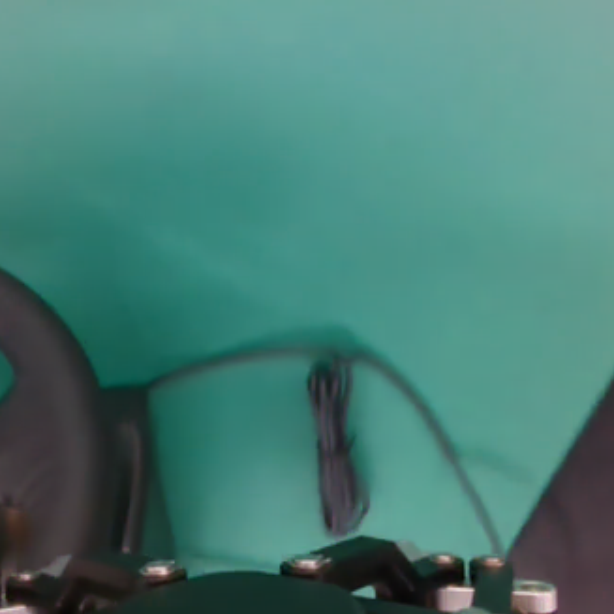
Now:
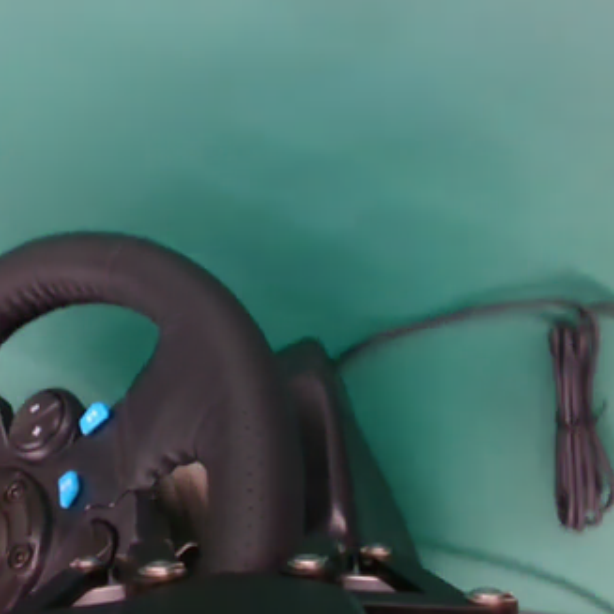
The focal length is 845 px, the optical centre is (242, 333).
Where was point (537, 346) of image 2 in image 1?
[301, 385]
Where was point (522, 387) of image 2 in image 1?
[289, 419]
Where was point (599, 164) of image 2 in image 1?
[357, 237]
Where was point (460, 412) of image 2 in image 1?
[237, 438]
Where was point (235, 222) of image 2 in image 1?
[44, 262]
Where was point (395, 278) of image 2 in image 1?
[186, 321]
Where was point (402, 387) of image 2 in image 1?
[189, 416]
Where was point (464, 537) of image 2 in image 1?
[236, 545]
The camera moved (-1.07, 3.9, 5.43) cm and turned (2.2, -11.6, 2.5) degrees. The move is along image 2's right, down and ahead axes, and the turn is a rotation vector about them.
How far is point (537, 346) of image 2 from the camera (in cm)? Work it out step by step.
Match in image 1: (301, 385)
Lens distortion: small
With the camera's turn undone = (301, 385) rotated by (-2.2, 11.6, -2.5) degrees = (481, 414)
Parallax in y = 414 - 346 = 68 px
Pixels from centre = 414 - 333 = 81 px
Depth = (focal length · move down - pixels from centre · move ahead) / parallax = (845 · 3.9 - 81 · 5.43) / 68 = (3295.5 - 439.83) / 68 = 2855.67 / 68 = 42.0 cm
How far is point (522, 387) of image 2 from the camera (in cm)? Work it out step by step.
Match in image 1: (289, 419)
Lens distortion: small
With the camera's turn undone = (289, 419) rotated by (-2.2, 11.6, -2.5) degrees = (470, 449)
Parallax in y = 449 - 387 = 62 px
Pixels from centre = 449 - 333 = 116 px
Depth = (focal length · move down - pixels from centre · move ahead) / parallax = (845 · 3.9 - 116 · 5.43) / 62 = (3295.5 - 629.88) / 62 = 2665.62 / 62 = 43.0 cm
